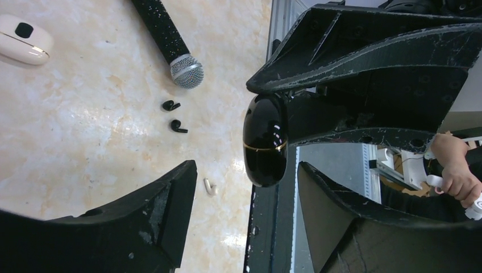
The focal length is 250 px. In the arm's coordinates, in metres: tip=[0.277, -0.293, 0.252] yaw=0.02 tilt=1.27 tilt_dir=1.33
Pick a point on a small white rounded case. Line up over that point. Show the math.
Small white rounded case: at (25, 40)
Going straight down, the gripper lands at: (244, 168)
Gap right in the image ≈ -0.140 m
Gap up in the image ≈ 0.152 m
Image right, in the arm's axes = (cos(yaw), sin(yaw)) = (cos(0.02), sin(0.02)) = (1.000, 0.020)
Image up, in the arm's axes = (-sin(yaw), cos(yaw)) = (-0.020, 1.000)
Move = gap right * image right + gap up * image up = -0.140 * (1.000, 0.020) + 0.152 * (-0.020, 1.000) = (-0.143, 0.149) m
New position = tip + move = (0.277, -0.293) + (-0.143, 0.149) = (0.134, -0.144) m
Length of the move = sqrt((-0.143)^2 + 0.149^2) = 0.207 m
Lined up before moving (within 0.02 m)? 0.207 >= 0.02, so no
